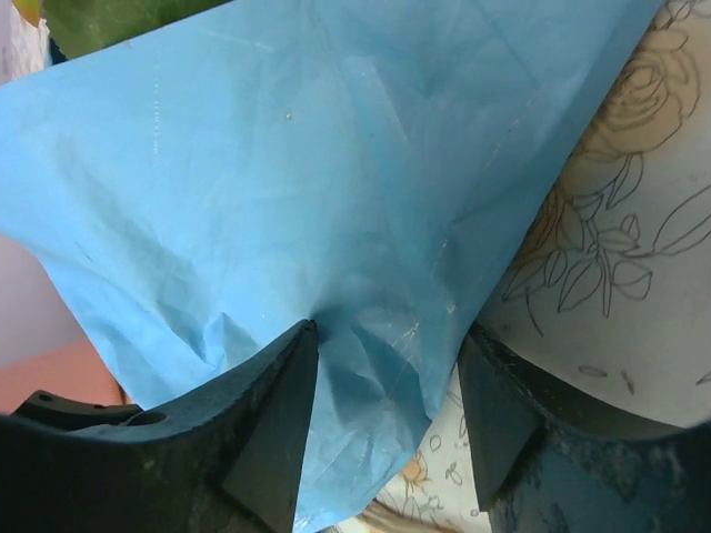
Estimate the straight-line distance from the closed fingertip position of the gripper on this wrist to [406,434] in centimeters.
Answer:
3.7

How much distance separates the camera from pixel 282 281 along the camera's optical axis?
0.154m

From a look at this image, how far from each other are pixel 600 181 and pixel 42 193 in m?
0.178

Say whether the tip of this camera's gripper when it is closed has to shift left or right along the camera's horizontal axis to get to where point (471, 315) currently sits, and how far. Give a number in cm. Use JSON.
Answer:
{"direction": "right", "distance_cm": 2.3}

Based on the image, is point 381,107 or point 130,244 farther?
point 130,244

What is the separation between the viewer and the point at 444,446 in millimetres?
170

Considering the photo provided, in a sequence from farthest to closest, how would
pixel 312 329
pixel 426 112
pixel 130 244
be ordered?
pixel 130 244 > pixel 312 329 > pixel 426 112

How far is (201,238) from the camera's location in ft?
0.537

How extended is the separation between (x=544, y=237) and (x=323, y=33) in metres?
0.079

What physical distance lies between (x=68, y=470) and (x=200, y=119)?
0.416 ft

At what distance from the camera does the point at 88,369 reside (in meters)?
0.598

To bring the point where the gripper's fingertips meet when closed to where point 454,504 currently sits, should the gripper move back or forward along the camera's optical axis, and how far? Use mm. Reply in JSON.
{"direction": "forward", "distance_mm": 24}

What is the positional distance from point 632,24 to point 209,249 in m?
0.133

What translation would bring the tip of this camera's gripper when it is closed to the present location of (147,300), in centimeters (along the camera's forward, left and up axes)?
(2.7, 8.4, 0.8)

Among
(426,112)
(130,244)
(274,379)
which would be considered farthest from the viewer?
(130,244)

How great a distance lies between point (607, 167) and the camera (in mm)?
106

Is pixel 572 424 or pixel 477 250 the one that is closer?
pixel 572 424

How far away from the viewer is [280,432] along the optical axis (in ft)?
0.328

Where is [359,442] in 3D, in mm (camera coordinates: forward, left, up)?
(161, -2, -59)

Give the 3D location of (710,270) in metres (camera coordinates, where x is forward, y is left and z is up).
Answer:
(0.094, -0.074, -0.001)

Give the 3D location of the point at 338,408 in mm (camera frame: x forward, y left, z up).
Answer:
(156, 5, -46)

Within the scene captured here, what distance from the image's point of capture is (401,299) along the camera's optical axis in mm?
137

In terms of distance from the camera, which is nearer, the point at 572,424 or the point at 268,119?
the point at 572,424

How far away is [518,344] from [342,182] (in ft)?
0.224

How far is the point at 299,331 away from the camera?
13.2 cm

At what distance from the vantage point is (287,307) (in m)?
0.156

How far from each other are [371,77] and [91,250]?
4.70 inches
